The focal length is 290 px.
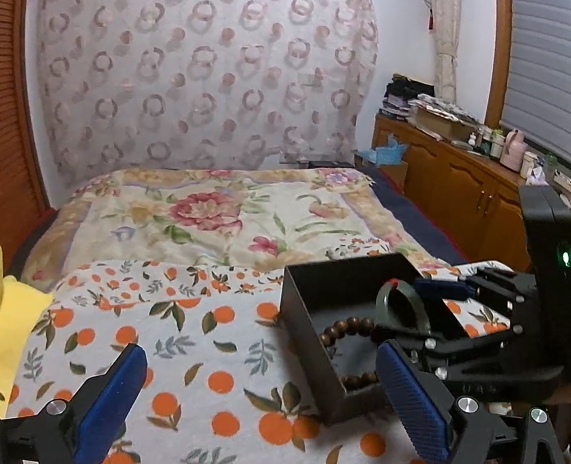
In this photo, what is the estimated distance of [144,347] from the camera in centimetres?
22.1

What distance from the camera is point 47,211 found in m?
0.857

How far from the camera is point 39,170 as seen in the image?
0.835 m

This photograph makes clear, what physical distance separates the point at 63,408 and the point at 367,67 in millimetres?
2294

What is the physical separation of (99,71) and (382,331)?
79.93 inches

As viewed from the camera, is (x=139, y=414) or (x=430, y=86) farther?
(x=430, y=86)

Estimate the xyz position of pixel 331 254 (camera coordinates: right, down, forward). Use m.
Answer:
(0.131, 0.062, 0.818)

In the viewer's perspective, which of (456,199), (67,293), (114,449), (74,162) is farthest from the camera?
(74,162)

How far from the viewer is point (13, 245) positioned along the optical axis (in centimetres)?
63.1

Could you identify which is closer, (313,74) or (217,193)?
(217,193)

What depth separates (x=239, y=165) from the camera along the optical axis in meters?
2.038

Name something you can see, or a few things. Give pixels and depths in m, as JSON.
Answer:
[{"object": "orange-print cloth", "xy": [191, 368], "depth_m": 0.213}]

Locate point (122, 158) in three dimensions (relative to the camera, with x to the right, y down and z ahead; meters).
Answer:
(-1.085, -0.530, 1.728)

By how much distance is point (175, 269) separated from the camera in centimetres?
58.4

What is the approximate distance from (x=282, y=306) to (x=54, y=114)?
2.081 m

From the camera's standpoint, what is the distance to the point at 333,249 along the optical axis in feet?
2.779

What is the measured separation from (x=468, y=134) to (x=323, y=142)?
1.039m

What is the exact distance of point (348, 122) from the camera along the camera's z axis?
2.031 m
